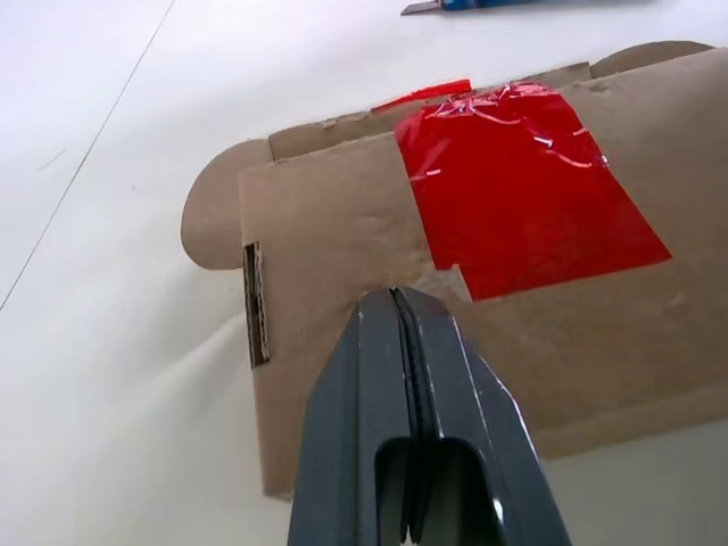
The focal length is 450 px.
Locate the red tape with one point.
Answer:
(522,181)

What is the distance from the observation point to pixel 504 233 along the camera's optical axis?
110 millimetres

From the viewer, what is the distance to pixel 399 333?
2.85 inches

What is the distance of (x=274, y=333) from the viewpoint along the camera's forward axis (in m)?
0.104

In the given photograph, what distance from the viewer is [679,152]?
11.4 centimetres

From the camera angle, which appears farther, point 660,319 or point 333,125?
point 333,125

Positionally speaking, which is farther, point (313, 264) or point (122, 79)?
point (122, 79)

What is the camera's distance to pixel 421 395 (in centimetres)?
6.2

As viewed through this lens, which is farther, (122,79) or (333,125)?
(122,79)

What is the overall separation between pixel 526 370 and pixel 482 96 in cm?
8.5

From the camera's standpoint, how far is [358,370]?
6.5 cm

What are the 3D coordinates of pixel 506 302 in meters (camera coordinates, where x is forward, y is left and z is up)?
(0.101, -0.032, -0.006)

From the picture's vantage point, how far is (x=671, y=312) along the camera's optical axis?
0.303ft

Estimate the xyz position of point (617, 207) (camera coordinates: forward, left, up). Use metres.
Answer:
(0.110, -0.063, 0.016)

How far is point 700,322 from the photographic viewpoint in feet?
0.293

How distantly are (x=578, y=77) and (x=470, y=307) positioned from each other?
10.9cm

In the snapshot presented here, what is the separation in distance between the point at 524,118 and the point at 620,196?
0.114ft

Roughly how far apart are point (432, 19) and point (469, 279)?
0.242 metres
